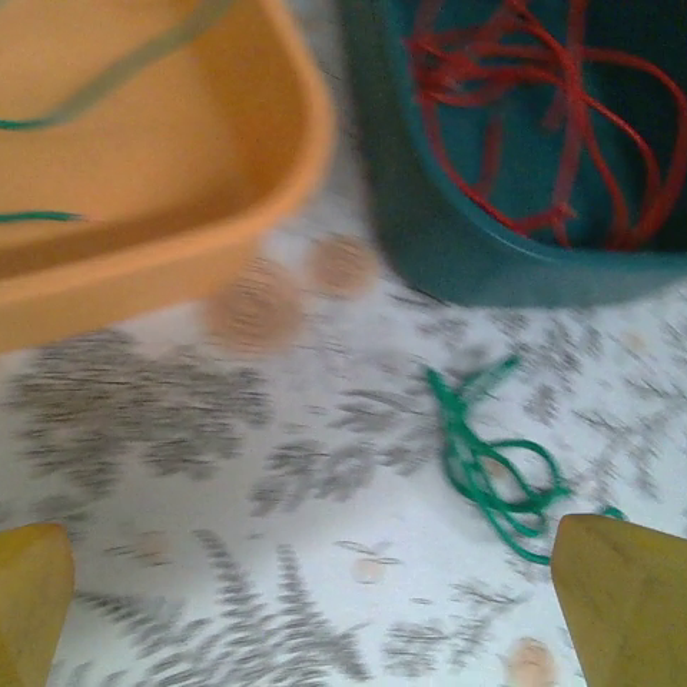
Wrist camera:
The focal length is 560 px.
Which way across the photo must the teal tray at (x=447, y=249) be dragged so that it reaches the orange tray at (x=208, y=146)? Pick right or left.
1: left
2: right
1
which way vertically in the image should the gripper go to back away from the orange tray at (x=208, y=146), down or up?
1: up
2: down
2
